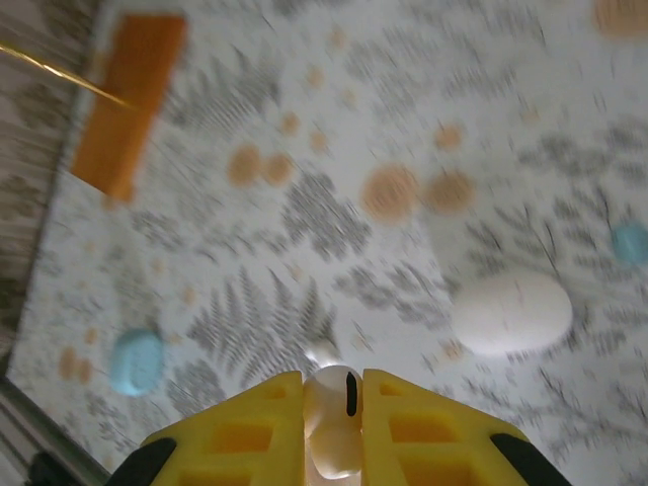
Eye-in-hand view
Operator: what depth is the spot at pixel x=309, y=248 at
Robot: about 12.0 inches
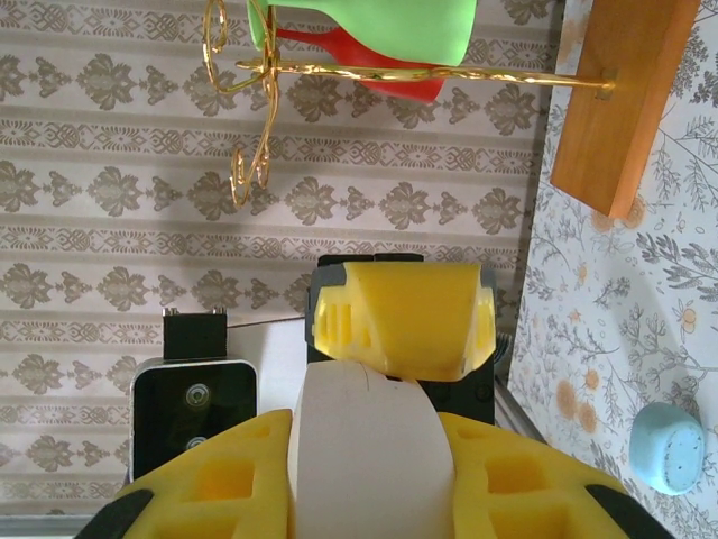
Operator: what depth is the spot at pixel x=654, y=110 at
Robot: about 13.6 inches
